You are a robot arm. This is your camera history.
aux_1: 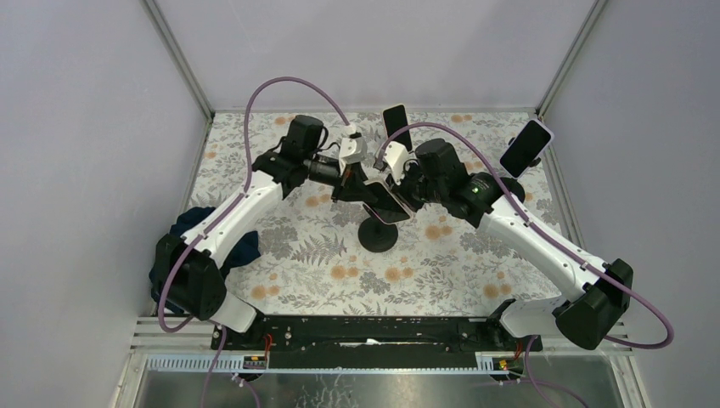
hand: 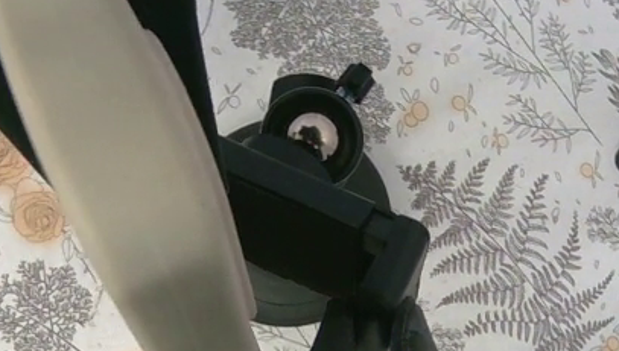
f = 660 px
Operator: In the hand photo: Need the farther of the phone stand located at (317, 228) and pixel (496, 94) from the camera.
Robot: pixel (496, 94)
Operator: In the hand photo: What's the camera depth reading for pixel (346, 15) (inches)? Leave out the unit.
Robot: 15.2
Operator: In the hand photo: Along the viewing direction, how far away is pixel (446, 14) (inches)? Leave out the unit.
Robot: 15.3
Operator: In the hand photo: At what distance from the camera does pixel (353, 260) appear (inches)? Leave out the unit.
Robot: 5.7
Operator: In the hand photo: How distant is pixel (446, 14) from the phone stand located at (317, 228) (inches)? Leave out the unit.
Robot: 11.0
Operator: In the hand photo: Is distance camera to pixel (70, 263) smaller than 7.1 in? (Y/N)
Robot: N
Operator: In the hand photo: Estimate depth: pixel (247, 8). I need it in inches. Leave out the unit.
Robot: 15.1
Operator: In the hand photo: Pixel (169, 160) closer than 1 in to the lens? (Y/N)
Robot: N
